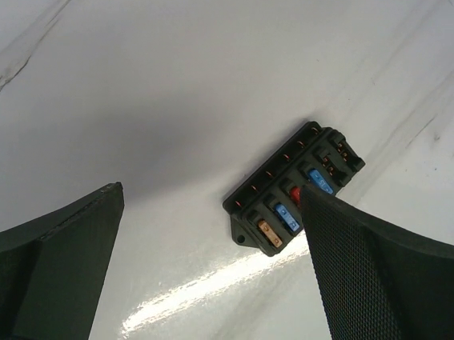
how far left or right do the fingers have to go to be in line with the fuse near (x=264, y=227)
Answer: About 4 cm right, I think.
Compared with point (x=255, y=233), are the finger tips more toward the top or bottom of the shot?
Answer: The finger tips are nearer the top of the shot than point (x=255, y=233).
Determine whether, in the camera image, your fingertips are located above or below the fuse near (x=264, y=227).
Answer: The fingertips appear above the fuse near (x=264, y=227) in the camera image.
